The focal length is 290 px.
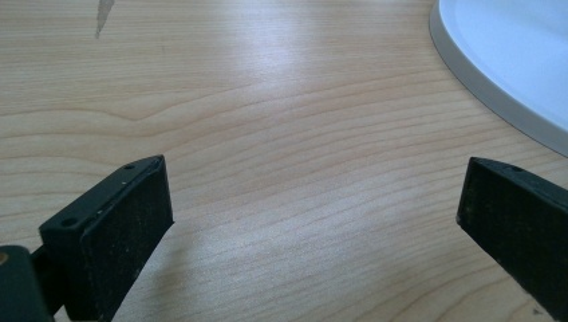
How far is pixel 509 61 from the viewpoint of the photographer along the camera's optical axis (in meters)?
0.174

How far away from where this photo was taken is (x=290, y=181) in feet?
0.403

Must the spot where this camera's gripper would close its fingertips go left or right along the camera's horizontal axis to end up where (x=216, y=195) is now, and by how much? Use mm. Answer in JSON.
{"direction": "left", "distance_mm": 37}

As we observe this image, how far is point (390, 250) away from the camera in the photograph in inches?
4.35

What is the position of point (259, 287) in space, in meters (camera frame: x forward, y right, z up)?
(0.099, -0.009, -0.043)

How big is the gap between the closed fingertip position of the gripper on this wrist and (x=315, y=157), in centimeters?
2.0

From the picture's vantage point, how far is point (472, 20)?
0.195m

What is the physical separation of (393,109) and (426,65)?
0.051 meters

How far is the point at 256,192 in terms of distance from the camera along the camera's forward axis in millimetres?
119

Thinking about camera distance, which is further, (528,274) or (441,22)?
(441,22)

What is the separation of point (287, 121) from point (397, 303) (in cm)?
8.8

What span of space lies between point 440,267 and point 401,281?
0.68 inches

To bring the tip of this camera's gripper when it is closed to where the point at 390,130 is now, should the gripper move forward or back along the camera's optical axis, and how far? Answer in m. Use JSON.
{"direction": "forward", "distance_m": 0.031}

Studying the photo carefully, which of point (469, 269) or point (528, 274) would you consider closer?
point (528, 274)

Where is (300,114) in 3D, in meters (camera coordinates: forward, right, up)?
(0.145, 0.008, 0.023)

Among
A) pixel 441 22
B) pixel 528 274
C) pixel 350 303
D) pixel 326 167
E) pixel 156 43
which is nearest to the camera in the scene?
pixel 528 274

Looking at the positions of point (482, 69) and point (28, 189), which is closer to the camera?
point (28, 189)

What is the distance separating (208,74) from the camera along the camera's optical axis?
15.4 centimetres

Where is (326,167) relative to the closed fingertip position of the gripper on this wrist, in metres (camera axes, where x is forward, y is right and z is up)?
(0.015, 0.009, 0.005)

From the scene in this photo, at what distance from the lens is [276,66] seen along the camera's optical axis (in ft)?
0.534

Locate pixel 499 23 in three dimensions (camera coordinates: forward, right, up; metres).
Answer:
(0.198, 0.147, 0.094)

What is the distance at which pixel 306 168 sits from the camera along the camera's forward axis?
5.01 inches

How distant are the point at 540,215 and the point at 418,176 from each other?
0.067 meters

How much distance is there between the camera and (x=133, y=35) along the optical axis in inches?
6.53

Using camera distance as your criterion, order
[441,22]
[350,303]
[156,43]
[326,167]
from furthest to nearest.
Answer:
[441,22], [156,43], [326,167], [350,303]

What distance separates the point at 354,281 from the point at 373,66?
124mm

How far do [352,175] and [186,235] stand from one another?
0.072 m
